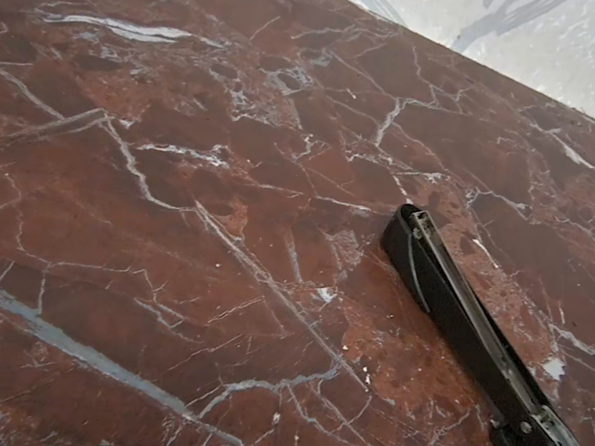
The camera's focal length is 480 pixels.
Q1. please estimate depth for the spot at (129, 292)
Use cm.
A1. It's roughly 23.8 cm from the lens.

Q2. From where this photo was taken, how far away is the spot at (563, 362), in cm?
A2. 32.9 cm from the camera.

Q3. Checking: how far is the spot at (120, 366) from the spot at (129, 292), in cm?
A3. Straight line: 3.6 cm.

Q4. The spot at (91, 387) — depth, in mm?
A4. Somewhere near 206 mm.

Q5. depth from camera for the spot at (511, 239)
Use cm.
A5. The spot at (511, 239) sits about 39.2 cm away.

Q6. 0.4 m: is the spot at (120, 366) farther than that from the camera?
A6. No

